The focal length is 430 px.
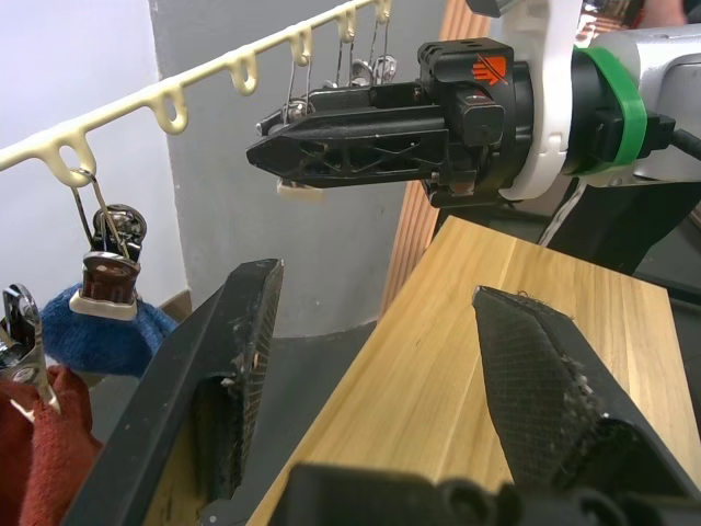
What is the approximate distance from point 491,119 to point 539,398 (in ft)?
0.31

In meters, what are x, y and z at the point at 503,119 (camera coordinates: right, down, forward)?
(0.050, -0.045, 0.137)

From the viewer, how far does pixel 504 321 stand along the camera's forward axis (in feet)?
0.29

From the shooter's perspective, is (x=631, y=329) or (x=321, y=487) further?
(x=631, y=329)

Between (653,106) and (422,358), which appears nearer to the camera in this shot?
(653,106)

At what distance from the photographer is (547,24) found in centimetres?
14.1

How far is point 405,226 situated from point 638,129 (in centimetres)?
42.0

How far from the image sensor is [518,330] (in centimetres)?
8.2

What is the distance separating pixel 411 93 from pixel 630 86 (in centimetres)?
7.8

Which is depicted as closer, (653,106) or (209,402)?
(209,402)

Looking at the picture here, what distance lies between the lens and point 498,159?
156 millimetres

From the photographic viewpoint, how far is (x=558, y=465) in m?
0.07

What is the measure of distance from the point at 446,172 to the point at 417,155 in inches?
0.52

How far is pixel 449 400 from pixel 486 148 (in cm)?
26.1

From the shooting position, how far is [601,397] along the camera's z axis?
0.207 feet

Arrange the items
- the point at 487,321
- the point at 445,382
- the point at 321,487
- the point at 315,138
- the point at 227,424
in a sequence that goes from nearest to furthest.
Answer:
the point at 321,487 → the point at 227,424 → the point at 487,321 → the point at 315,138 → the point at 445,382

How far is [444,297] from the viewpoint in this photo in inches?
18.23

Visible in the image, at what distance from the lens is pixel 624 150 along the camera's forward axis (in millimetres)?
153

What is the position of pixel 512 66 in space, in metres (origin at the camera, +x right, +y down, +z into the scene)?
(0.057, -0.067, 0.148)

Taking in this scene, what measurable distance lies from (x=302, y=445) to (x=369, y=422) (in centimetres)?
5.5

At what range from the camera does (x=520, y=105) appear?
0.15 m

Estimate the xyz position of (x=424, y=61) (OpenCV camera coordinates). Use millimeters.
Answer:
(28, -73, 156)

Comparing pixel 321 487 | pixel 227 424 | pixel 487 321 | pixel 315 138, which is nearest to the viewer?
pixel 321 487
